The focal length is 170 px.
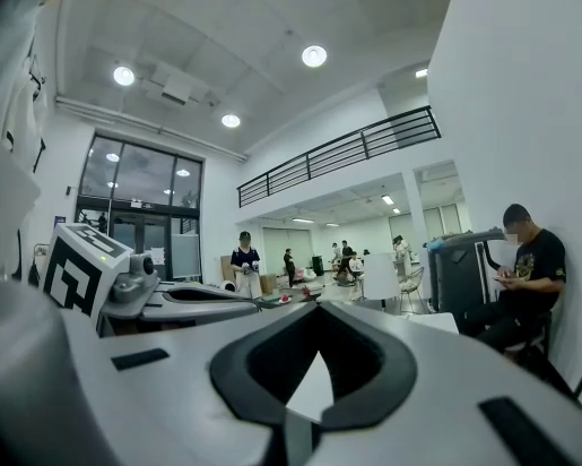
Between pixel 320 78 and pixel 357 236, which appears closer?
pixel 320 78

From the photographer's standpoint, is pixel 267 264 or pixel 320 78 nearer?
pixel 320 78

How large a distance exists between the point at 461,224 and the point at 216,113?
982.0 cm

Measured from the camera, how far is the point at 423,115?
7.817 ft

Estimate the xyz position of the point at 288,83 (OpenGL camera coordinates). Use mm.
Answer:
(-194, 4258, -3907)

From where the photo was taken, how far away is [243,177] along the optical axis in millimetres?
6159

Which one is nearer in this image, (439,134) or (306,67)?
(439,134)

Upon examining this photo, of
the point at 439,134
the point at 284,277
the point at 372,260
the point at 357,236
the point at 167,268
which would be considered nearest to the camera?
the point at 372,260

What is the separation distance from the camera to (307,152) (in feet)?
13.652

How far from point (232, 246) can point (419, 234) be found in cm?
543.5

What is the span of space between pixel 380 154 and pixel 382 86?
2.832 metres

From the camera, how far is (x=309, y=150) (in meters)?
4.129

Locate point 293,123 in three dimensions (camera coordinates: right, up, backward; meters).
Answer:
(-0.004, 3.245, -4.547)

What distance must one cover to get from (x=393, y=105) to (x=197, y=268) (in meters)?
7.840

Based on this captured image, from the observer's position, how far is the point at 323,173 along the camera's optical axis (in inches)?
151.40

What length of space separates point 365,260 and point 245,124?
6.451 metres

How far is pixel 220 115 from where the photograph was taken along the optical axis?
15.955 ft

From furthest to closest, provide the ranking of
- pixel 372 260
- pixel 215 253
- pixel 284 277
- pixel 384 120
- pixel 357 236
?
pixel 284 277, pixel 357 236, pixel 215 253, pixel 384 120, pixel 372 260

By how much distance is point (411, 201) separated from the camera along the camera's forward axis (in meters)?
2.561

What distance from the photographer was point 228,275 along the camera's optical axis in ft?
17.594

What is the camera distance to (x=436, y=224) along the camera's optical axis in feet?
17.763

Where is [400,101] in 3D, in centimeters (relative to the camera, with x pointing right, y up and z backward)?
(311.8, 390.1, -357.1)

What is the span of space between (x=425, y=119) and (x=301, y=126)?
10.932 ft
